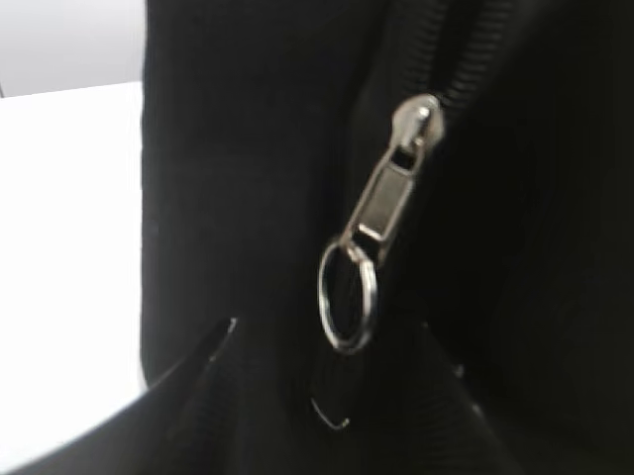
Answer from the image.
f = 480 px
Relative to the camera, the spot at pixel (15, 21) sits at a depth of 39 cm.
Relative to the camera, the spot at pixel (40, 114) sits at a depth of 34 cm.
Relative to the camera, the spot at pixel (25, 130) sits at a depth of 33 cm.
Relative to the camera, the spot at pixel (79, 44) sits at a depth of 43 cm.
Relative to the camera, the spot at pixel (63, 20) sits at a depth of 41 cm.
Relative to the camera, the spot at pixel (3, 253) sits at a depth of 25 cm.
